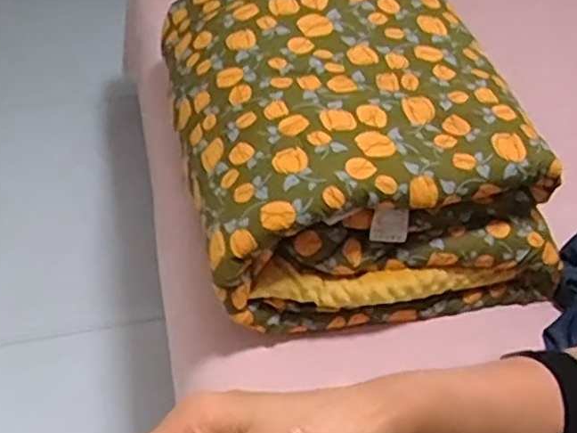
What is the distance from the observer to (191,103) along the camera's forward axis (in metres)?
1.071

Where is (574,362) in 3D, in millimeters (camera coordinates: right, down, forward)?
(147, 75, 340)

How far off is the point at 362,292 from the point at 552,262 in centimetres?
30.4

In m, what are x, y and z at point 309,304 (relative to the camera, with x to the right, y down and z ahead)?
(0.030, 0.125, 0.962)

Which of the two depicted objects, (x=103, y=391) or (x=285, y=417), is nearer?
(x=285, y=417)

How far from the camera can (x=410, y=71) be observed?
103.2 centimetres

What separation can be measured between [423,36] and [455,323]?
1.526 feet

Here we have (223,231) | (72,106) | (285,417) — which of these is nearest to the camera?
(285,417)

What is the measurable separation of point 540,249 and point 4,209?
1.527 meters

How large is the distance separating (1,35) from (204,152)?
1.492 m

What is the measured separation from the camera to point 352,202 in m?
0.864

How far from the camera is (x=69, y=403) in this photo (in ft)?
4.669

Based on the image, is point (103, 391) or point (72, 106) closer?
point (103, 391)

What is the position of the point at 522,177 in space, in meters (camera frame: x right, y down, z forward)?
(0.328, -0.054, 0.935)

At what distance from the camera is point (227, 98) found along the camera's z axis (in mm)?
1019

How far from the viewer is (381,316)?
1012mm

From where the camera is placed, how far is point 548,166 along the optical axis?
0.959m

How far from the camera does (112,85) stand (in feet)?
6.253

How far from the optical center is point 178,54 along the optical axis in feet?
3.759

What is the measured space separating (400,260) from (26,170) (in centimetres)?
141.1

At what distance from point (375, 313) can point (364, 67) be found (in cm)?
37.8

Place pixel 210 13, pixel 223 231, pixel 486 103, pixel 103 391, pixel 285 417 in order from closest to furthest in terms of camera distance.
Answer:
pixel 285 417 < pixel 223 231 < pixel 486 103 < pixel 210 13 < pixel 103 391
